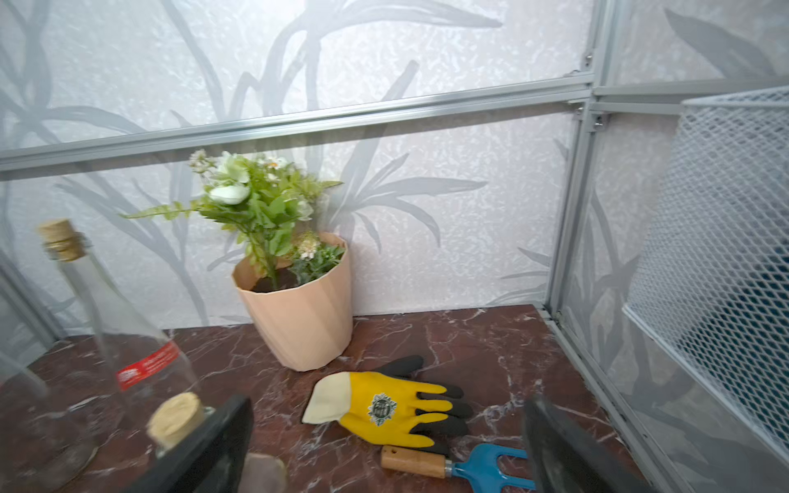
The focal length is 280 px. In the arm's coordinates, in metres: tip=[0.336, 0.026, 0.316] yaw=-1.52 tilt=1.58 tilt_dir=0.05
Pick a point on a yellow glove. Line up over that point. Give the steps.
Yellow glove: at (384, 405)
Spot straight below the gripper: below the image
Gap right in the image ≈ -0.044 m
Gap up in the image ≈ 0.213 m
Image right, in the arm's axes = (cos(yaw), sin(yaw)) = (cos(-1.52), sin(-1.52)) = (0.051, -0.999)
Image up, in the arm's axes = (-sin(yaw), cos(yaw)) = (0.999, 0.051)
Move = gap right × image right + gap up × image up = -0.044 × (0.051, -0.999) + 0.213 × (0.999, 0.051) = (0.211, 0.055) m
New position = tip + move = (0.336, 0.026) + (0.211, 0.055) = (0.547, 0.081) m
Distance to move = √(0.211² + 0.055²) = 0.218 m
Lined up before the move (within 0.02 m)? 0.218 ≥ 0.02, so no
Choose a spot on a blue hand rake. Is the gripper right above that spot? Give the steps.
Blue hand rake: at (469, 469)
Spot straight below the gripper: below the image
Gap right in the image ≈ 0.060 m
Gap up in the image ≈ 0.131 m
Image right, in the arm's axes = (cos(yaw), sin(yaw)) = (cos(-1.52), sin(-1.52)) = (0.051, -0.999)
Image up, in the arm's axes = (-sin(yaw), cos(yaw)) = (0.999, 0.051)
Move = gap right × image right + gap up × image up = 0.060 × (0.051, -0.999) + 0.131 × (0.999, 0.051) = (0.134, -0.053) m
New position = tip + move = (0.336, 0.026) + (0.134, -0.053) = (0.470, -0.027) m
Distance to move = √(0.134² + (-0.053)²) = 0.144 m
Lined up (within 0.02 m)? 0.144 ≥ 0.02, so no
